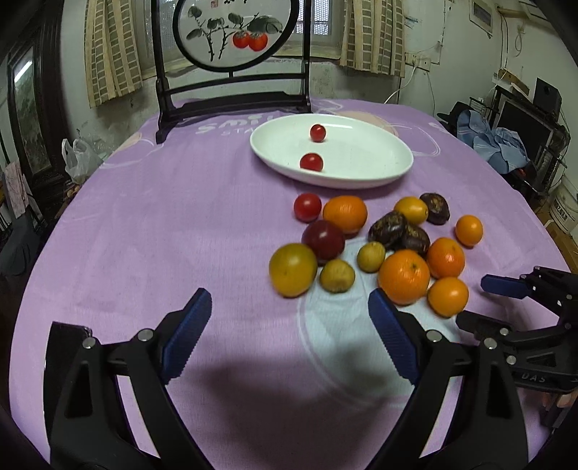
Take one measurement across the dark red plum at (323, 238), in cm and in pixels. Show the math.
Physical size ≈ 3.6 cm
Opposite edges: (310, 223), (338, 256)
Apparent size = √((338 − 310)² + (256 − 223)²) = 43 px
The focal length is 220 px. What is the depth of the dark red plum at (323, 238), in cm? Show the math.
Depth = focal length × physical size / apparent size = 220 × 3.6 / 43 = 18.4 cm
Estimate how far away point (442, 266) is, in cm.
16.6
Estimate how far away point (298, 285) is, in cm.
16.2
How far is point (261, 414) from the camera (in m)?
0.11
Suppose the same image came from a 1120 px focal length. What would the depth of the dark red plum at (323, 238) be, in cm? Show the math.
Depth = focal length × physical size / apparent size = 1120 × 3.6 / 43 = 93.8 cm
